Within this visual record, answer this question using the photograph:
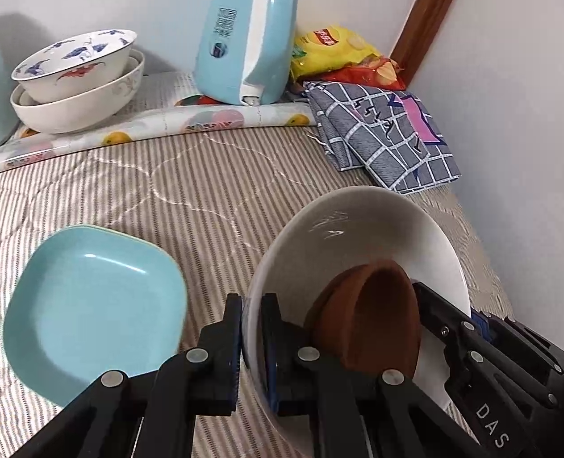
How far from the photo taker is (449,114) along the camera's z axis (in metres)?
0.52

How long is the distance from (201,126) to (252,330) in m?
0.29

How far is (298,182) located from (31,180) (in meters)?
0.33

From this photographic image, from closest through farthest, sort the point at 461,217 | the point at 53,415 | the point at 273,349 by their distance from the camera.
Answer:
1. the point at 273,349
2. the point at 53,415
3. the point at 461,217

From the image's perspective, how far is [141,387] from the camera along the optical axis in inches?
2.44

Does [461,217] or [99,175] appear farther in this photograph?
[461,217]

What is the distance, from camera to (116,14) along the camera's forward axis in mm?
268

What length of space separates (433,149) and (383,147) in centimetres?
18.3

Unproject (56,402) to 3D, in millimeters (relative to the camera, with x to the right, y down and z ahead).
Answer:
(-153, 123, 113)

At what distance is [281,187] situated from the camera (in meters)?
0.32

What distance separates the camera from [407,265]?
5.73 inches

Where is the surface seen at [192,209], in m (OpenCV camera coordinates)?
(-0.091, -0.020, 0.270)

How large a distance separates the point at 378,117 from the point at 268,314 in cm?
38.6

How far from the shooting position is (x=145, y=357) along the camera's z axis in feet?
0.57

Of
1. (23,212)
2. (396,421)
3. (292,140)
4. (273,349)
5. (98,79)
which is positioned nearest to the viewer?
(396,421)

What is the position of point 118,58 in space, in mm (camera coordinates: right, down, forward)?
(-184, -203, 233)

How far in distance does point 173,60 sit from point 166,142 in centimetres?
21.5

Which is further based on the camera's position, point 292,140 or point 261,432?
point 292,140

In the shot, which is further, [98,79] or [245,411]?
[98,79]

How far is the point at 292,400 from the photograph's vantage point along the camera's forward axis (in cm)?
6.4

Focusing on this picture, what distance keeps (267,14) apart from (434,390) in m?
0.35

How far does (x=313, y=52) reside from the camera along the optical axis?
1.306 ft

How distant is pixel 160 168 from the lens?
0.28 meters
